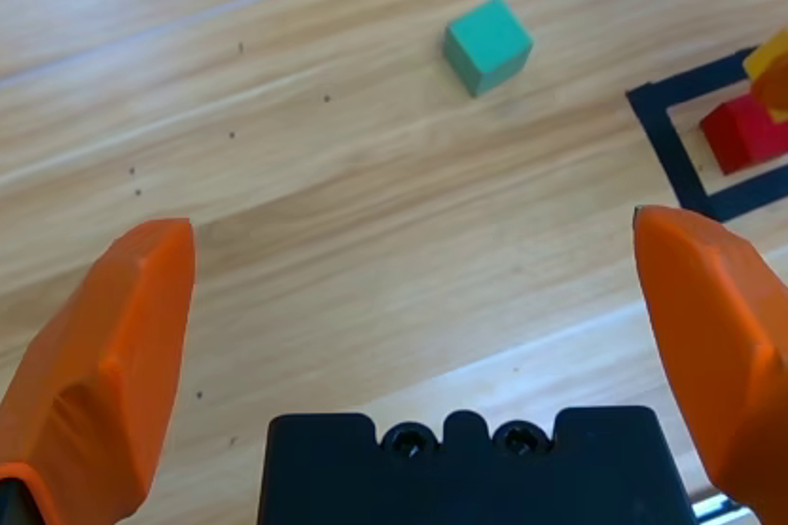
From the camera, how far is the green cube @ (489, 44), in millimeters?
462
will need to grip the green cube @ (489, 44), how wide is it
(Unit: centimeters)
5.2
